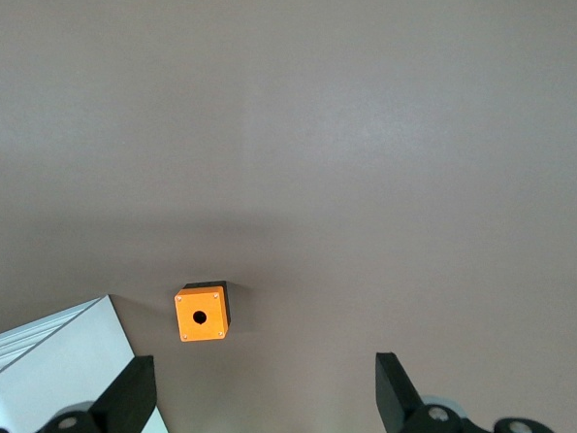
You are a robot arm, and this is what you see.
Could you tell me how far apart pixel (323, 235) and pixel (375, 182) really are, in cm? 12.3
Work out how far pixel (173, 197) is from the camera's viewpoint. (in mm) 627
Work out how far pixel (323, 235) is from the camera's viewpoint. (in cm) 63.0
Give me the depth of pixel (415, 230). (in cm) 62.5
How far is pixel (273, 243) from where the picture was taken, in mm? 634
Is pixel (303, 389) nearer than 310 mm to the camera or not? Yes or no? No
